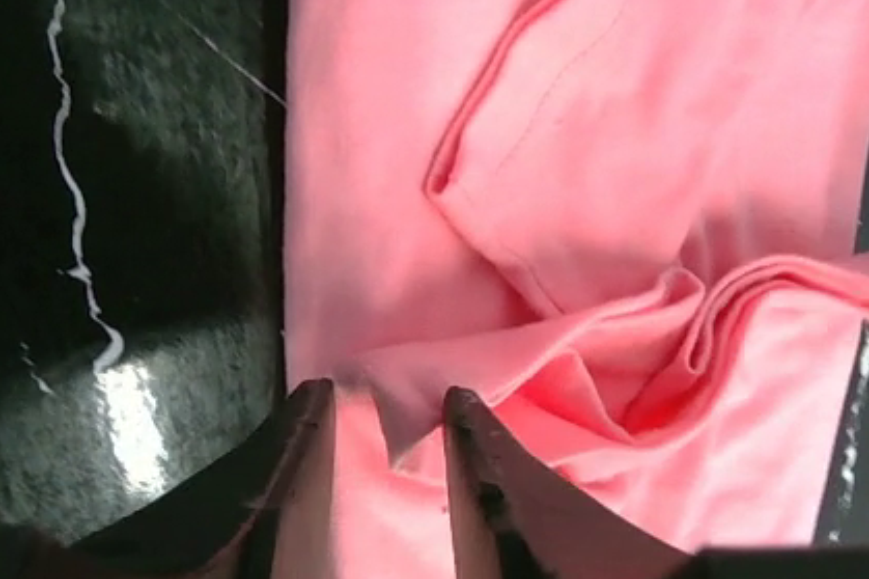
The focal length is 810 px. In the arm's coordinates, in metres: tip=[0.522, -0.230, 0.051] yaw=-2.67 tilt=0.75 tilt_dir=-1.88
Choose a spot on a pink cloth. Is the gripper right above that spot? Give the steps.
Pink cloth: at (592, 19)
Going straight down, the gripper lands at: (368, 388)
Error right in the image ≈ 0.062 m
Error up in the image ≈ 0.066 m
Image right, in the arm's axes = (cos(yaw), sin(yaw)) = (cos(-2.67), sin(-2.67)) = (-0.891, -0.454)
Image up, in the arm's axes = (-sin(yaw), cos(yaw)) = (0.454, -0.891)
Move = error right × image right + error up × image up = 0.062 × (-0.891, -0.454) + 0.066 × (0.454, -0.891) = (-0.025, -0.087) m
New position = tip + move = (0.522, -0.230) + (-0.025, -0.087) = (0.497, -0.317) m
Distance to move = √((-0.025)² + (-0.087)²) = 0.091 m
Lined up (within 0.02 m)? 0.091 ≥ 0.02, so no
